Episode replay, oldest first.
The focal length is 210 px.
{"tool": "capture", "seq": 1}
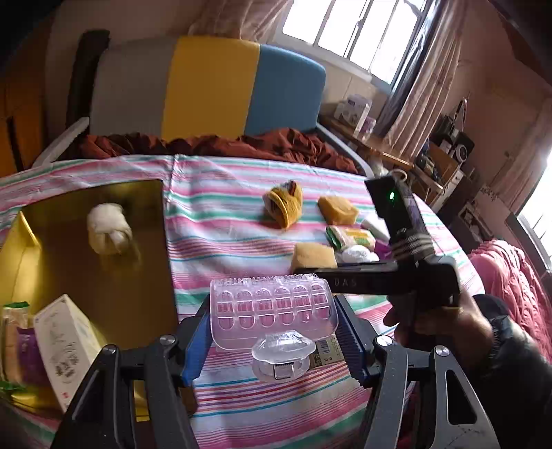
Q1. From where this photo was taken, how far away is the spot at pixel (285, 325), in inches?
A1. I'd say 3.7 inches.

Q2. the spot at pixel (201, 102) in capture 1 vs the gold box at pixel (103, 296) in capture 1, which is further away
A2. Probably the spot at pixel (201, 102) in capture 1.

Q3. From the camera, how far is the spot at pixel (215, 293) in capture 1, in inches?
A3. Its depth is about 3.9 inches.

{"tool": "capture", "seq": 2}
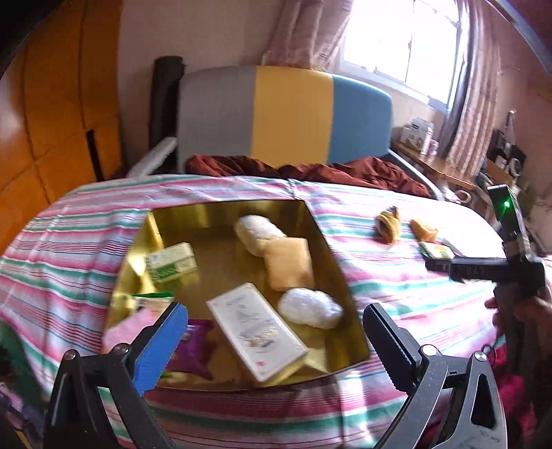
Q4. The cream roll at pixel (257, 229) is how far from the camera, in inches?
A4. Roughly 12.3 inches.

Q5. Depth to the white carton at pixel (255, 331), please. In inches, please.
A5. Around 7.1 inches.

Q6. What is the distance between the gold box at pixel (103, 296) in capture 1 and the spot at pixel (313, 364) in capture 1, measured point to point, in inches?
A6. 9.8 inches

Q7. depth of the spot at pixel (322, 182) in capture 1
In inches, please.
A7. Roughly 20.0 inches.

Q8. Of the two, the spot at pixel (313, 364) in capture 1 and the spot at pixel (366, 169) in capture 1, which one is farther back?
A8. The spot at pixel (366, 169) in capture 1 is more distant.

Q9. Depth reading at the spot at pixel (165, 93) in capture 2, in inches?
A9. Close to 31.4 inches.

